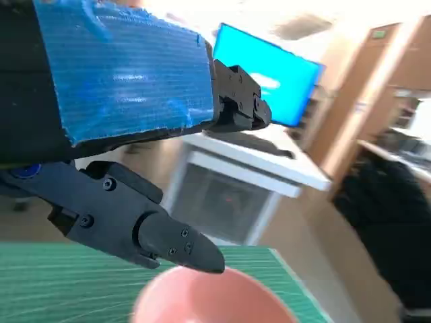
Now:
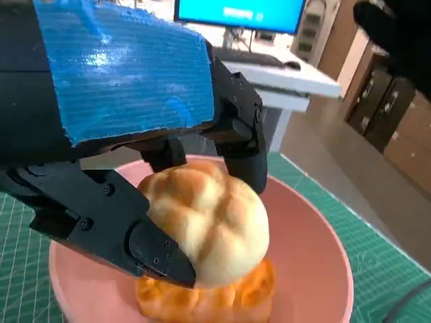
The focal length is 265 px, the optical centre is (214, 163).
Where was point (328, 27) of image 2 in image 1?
[326, 112]
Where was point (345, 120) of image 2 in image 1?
[331, 200]
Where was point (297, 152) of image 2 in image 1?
[281, 224]
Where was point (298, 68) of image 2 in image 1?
[294, 158]
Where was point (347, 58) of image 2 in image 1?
[338, 143]
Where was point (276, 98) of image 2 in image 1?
[271, 182]
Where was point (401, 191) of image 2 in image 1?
[374, 282]
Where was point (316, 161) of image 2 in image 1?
[298, 236]
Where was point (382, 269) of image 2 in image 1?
out of view
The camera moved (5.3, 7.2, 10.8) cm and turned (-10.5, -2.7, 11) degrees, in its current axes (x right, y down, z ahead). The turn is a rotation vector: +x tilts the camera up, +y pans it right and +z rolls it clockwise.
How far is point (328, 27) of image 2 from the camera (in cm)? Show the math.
Match in image 1: (326, 112)
Lens distortion: small
With the camera's turn undone = (326, 112) rotated by (10.5, 2.7, -11) degrees = (331, 34)
Disparity in y = 34 - 27 = 7 px, too small to triangulate
Depth ≈ 367.4 cm
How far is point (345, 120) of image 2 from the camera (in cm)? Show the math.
Match in image 1: (331, 200)
Lens distortion: small
With the camera's turn undone = (331, 200) rotated by (10.5, 2.7, -11) degrees = (346, 127)
Disparity in y = 127 - 120 = 7 px, too small to triangulate
Depth ≈ 306.3 cm
